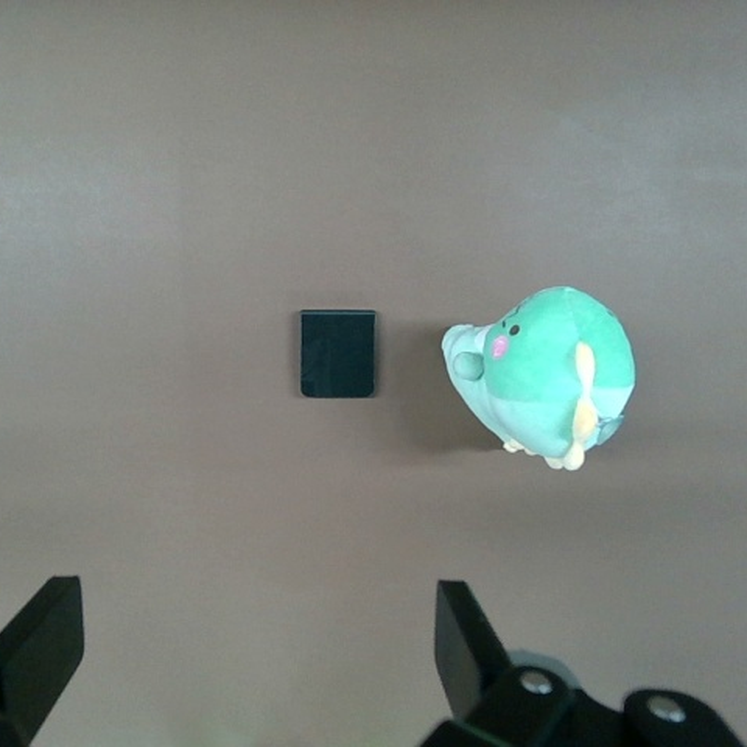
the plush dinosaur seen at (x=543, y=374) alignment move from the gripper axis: 17.9 cm right / 3.1 cm up
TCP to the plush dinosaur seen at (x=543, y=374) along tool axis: 25.6 cm
